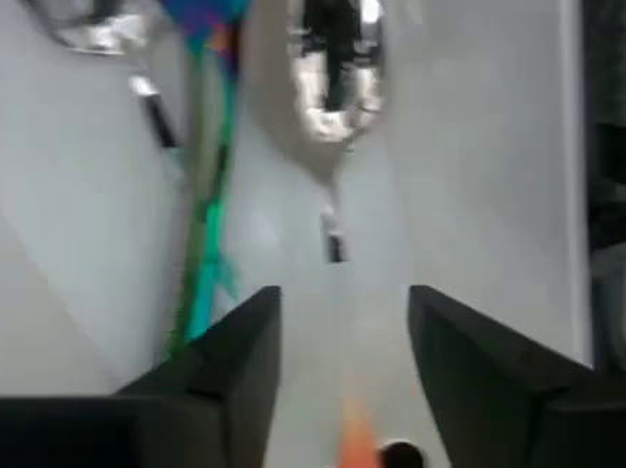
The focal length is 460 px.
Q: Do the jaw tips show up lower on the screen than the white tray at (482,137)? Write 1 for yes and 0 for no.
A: 1
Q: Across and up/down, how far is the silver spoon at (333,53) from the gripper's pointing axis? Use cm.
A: 0.1 cm to the left and 5.6 cm up
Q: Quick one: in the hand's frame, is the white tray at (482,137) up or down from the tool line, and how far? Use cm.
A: 2.7 cm up
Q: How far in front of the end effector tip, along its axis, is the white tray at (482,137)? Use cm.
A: 7.0 cm
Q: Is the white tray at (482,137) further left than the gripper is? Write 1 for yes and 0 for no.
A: 0
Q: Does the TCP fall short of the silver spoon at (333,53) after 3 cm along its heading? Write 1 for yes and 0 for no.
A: 1
